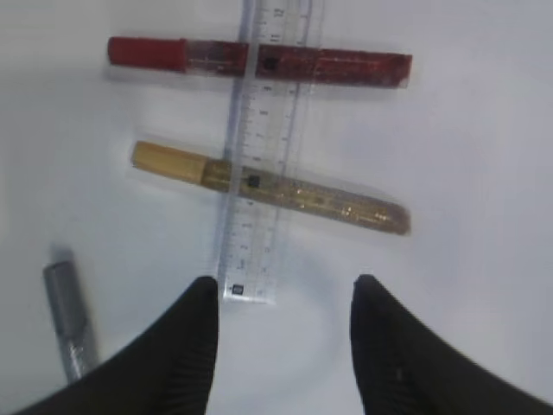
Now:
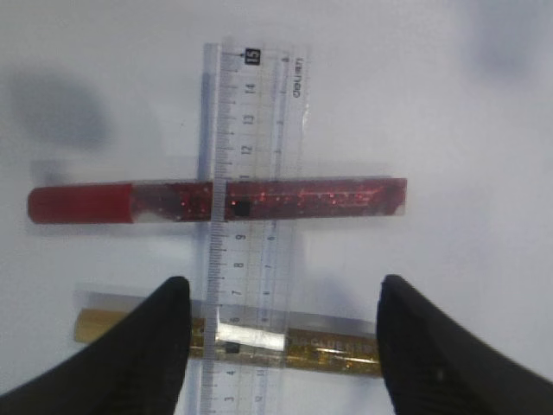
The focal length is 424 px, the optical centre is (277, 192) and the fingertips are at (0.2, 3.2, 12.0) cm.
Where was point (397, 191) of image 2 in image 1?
[403, 65]
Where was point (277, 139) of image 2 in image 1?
[304, 5]
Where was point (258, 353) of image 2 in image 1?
[273, 190]
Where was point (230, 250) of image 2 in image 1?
[258, 99]
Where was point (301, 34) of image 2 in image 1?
out of view
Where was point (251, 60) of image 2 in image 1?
out of view
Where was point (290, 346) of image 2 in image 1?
[300, 189]
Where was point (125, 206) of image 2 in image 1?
[180, 56]
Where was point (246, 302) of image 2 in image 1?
[267, 145]
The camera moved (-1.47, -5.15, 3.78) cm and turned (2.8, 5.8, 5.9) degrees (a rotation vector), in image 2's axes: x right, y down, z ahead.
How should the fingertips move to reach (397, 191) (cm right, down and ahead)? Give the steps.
In image 1: (403, 65)
Lens distortion: small
Without the rotation = (403, 65) rotated by (-2.8, -5.8, -5.9) degrees = (344, 80)
Disparity in y = 80 − 191 = -111 px
Pixels from centre = 80 − 192 = -112 px
Depth = (focal length × move down − pixels from centre × move ahead) ÷ disparity = (424 × (-5.15) − (-112) × 3.78) ÷ (-111) = (-2183.6 − (-423.36)) ÷ (-111) = -1760.24 ÷ (-111) = 15.9 cm
Right of the camera = (x − centre x) × depth ÷ focal length = (397 − 277) × 15.9 ÷ 424 = 4.5 cm
Down from the camera = (y − centre y) × depth ÷ focal length = (191 − 192) × 15.9 ÷ 424 = 0.0 cm
From the fingertips = (right, down, depth) − fingertips = (4.5, 0.0, 15.9) − (0.2, 3.2, 12.0) = (4.3, -3.2, 3.9) cm
Between the fingers? no
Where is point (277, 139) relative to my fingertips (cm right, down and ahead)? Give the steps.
In image 1: (304, 5)
Lens distortion: small
Without the rotation = (304, 5) rotated by (-2.8, -5.8, -5.9) degrees = (243, 30)
Disparity in y = 30 − 139 = -109 px
Pixels from centre = 30 − 192 = -162 px
Depth = (focal length × move down − pixels from centre × move ahead) ÷ disparity = (424 × (-5.15) − (-162) × 3.78) ÷ (-109) = (-2183.6 − (-612.36)) ÷ (-109) = -1571.24 ÷ (-109) = 14.4 cm
Right of the camera = (x − centre x) × depth ÷ focal length = (277 − 277) × 14.4 ÷ 424 = 0.0 cm
Down from the camera = (y − centre y) × depth ÷ focal length = (139 − 192) × 14.4 ÷ 424 = -1.8 cm
From the fingertips = (right, down, depth) − fingertips = (0.0, -1.8, 14.4) − (0.2, 3.2, 12.0) = (-0.2, -5.0, 2.4) cm
Between the fingers? no
